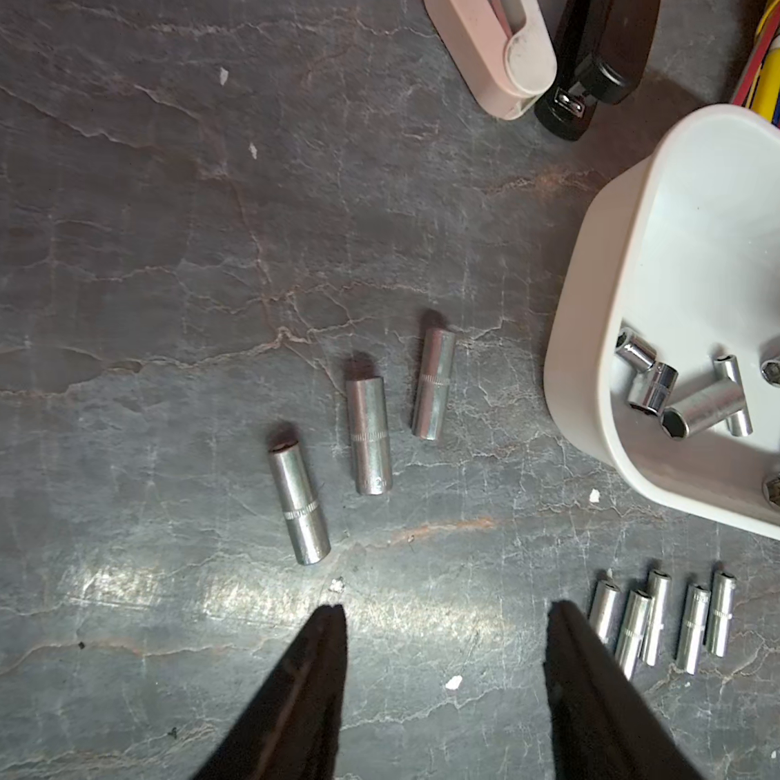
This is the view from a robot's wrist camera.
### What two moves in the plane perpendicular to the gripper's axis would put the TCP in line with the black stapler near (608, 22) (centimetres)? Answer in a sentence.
To center the black stapler near (608, 22) on the tool axis, the gripper moves 7.2cm to the right and 12.1cm up.

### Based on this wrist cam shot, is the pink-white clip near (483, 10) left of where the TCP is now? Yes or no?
no

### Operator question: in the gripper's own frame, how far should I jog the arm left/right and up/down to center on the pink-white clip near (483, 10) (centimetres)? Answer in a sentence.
The in-plane displacement from the gripper axis to the pink-white clip near (483, 10) amounts to 1.7cm to the right and 12.5cm up.

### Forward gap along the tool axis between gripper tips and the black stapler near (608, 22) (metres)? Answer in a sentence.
The remaining forward travel before the fingers are even with the black stapler near (608, 22) is 0.182m.

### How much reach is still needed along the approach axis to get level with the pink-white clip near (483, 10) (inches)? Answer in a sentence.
The approach-axis offset between the TCP and the pink-white clip near (483, 10) is 7.3in.

